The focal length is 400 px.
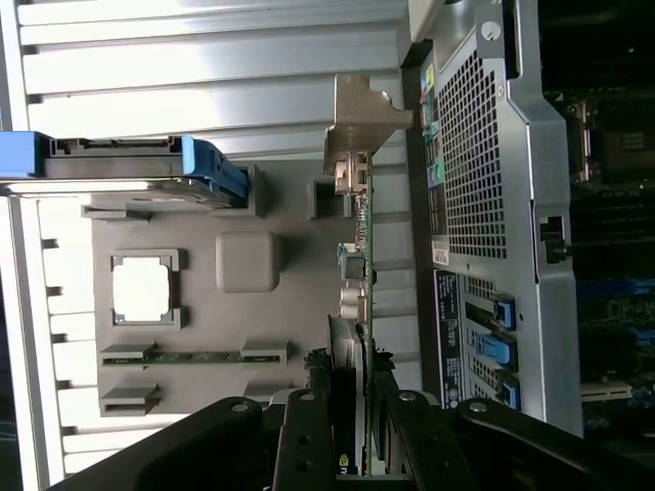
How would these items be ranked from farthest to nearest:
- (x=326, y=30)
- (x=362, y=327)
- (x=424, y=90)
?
(x=326, y=30) → (x=424, y=90) → (x=362, y=327)

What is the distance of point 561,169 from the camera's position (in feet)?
0.55

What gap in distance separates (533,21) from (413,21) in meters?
0.11

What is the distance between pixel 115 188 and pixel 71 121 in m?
0.20

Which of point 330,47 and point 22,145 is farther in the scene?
point 330,47

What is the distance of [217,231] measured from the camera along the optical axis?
0.33m

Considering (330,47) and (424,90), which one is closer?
(424,90)

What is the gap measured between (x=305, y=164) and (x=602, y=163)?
236mm

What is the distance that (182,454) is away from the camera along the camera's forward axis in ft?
0.27

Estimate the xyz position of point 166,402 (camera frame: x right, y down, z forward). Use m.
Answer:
(-0.133, 0.126, 0.333)

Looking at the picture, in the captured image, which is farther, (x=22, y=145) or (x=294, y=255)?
(x=294, y=255)

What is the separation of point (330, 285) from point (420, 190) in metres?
0.10

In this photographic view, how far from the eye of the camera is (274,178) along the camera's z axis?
33.0 cm

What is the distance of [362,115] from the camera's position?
0.12 meters

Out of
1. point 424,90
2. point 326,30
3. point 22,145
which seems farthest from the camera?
point 326,30

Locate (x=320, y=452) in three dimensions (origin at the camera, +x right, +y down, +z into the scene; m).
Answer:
(-0.001, 0.041, 0.081)

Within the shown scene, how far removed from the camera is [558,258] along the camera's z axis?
0.554ft

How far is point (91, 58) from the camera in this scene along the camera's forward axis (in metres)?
0.33

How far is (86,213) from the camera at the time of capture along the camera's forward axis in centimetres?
28.8

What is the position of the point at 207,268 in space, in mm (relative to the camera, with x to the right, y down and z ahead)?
(-98, 15, 330)

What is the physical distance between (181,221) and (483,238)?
0.23 m

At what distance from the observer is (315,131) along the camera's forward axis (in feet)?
1.09

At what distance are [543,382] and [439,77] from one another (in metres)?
0.20
